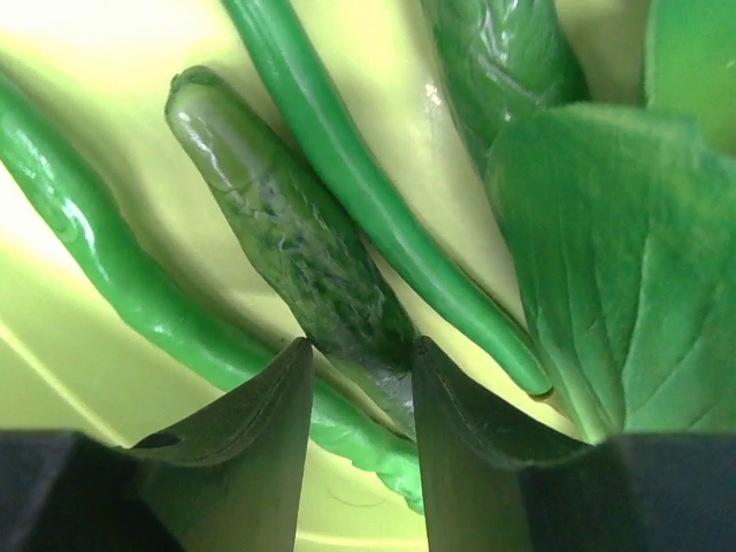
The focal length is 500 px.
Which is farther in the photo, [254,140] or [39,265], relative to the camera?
[39,265]

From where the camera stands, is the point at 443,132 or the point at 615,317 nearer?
the point at 615,317

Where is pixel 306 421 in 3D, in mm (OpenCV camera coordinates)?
(-17, 39, 134)

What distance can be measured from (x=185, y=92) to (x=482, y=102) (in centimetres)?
6.1

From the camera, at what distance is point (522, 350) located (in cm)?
16.3

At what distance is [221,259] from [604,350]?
0.11 m

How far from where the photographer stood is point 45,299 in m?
0.14

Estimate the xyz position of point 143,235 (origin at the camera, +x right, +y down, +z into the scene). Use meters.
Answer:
(-0.065, -0.012, 0.145)

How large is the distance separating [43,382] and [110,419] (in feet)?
0.07

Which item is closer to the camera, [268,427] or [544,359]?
[268,427]

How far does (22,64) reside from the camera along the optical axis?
0.12 metres

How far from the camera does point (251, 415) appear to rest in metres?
0.09

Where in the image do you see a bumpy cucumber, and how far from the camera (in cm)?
(282, 219), 11.6 cm

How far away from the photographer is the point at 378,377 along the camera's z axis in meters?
0.14

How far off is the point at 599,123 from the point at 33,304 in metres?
0.15

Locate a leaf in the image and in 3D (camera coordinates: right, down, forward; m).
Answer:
(661, 289), at (0.042, 0.002, 0.071)

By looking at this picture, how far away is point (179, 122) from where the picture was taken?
0.11 metres

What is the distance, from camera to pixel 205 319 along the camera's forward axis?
0.15m

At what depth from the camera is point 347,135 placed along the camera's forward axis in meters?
0.12
